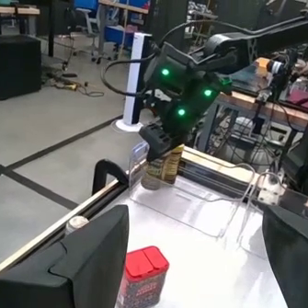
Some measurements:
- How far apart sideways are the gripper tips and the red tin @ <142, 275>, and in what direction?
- left 5.1cm
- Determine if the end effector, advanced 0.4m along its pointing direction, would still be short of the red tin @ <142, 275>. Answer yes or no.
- no
